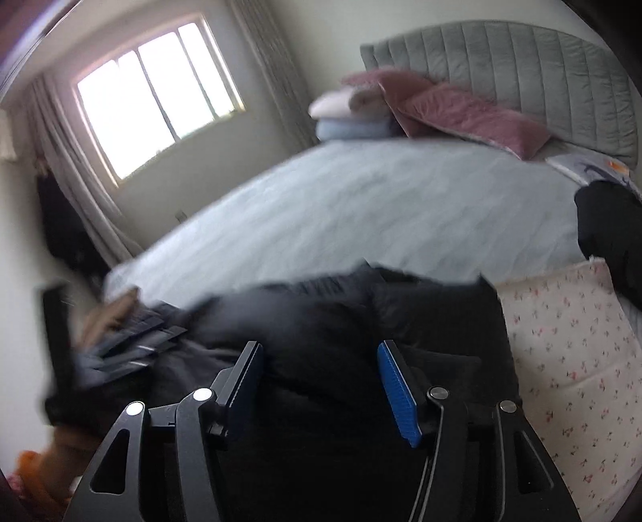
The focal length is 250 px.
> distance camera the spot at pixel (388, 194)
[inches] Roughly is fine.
25 in
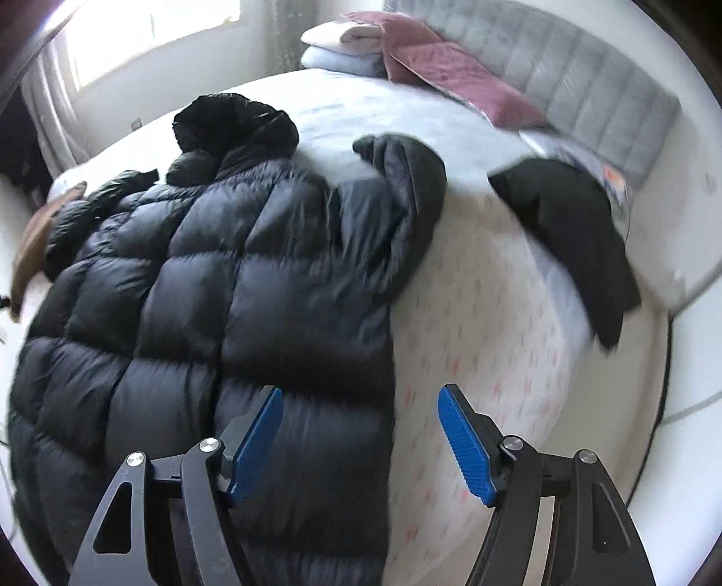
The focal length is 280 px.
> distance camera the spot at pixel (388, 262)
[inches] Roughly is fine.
11 in
